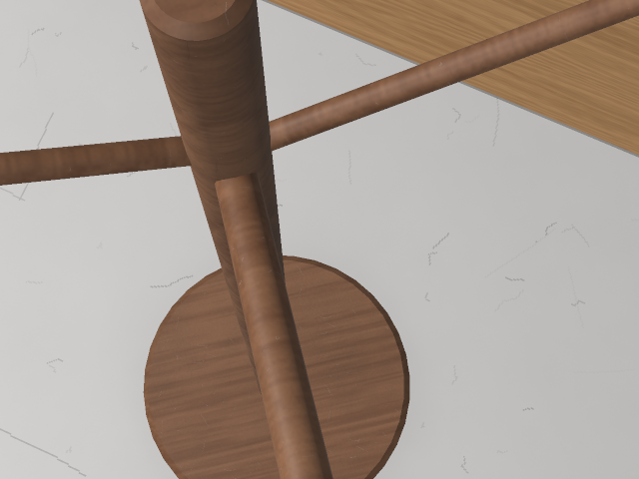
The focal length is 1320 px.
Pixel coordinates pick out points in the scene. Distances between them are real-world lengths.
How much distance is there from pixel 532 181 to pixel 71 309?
0.24m

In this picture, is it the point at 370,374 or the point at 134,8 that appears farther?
the point at 134,8

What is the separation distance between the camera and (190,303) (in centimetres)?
63.1

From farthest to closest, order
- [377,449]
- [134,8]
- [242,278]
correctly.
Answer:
1. [134,8]
2. [377,449]
3. [242,278]

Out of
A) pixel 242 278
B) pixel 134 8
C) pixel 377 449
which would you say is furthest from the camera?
pixel 134 8

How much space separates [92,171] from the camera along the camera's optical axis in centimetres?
26.0

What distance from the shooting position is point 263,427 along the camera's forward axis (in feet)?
2.02

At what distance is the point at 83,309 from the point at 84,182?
0.07 metres

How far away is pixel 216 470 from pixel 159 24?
1.441ft

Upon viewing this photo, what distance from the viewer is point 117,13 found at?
0.68m

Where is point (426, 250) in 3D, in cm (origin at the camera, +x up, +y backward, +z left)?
(-0.6, -65.3, -5.3)

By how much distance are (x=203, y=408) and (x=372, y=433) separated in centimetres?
8.0

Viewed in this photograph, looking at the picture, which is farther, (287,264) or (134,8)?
(134,8)

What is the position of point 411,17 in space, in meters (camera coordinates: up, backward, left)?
(0.259, -1.539, -0.108)

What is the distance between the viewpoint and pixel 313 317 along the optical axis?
0.63m

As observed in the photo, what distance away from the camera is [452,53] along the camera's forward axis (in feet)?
0.85

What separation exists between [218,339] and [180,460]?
2.33 inches

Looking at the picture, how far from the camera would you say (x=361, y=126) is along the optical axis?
26.31 inches

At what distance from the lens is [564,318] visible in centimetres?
64.5

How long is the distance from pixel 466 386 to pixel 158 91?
0.704ft

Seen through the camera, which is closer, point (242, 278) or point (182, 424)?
point (242, 278)

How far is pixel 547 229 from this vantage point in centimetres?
65.5

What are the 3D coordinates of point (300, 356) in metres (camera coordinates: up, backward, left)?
(-0.022, -0.245, 0.004)
